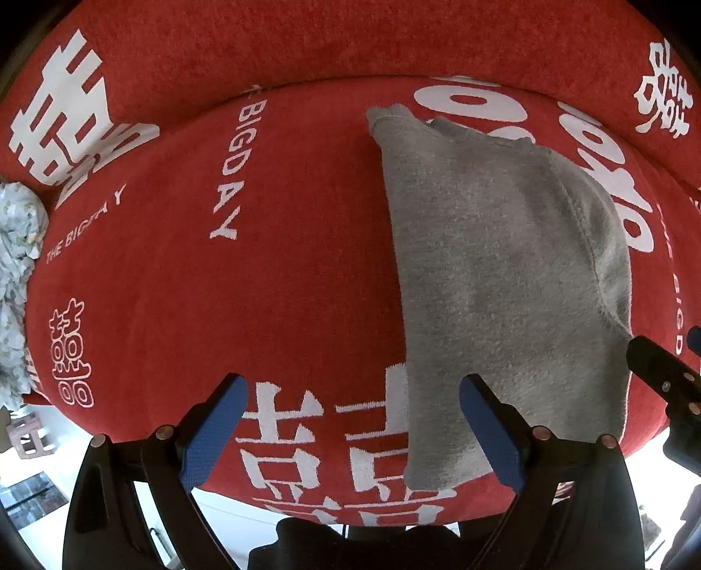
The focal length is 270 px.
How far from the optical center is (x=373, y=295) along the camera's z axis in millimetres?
205

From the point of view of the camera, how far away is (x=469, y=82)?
9.14 inches

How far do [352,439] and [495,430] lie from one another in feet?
0.481

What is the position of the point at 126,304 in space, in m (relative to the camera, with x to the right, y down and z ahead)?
(-0.271, 0.009, 0.245)

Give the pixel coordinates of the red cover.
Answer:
[272,281]

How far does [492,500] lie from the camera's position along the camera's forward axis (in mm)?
183

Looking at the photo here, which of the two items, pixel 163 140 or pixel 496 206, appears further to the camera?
pixel 163 140

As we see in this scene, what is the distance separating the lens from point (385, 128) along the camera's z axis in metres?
0.183

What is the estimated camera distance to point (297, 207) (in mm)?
223

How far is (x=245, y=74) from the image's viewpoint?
224 millimetres

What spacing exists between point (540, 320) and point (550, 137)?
0.235 m

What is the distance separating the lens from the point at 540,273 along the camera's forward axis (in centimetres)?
15.3

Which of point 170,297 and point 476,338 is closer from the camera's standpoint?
point 476,338

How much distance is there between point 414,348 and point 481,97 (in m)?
0.296

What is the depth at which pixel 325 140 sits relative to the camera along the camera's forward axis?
0.233 meters

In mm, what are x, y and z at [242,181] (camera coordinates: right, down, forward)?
(-108, -115, 237)
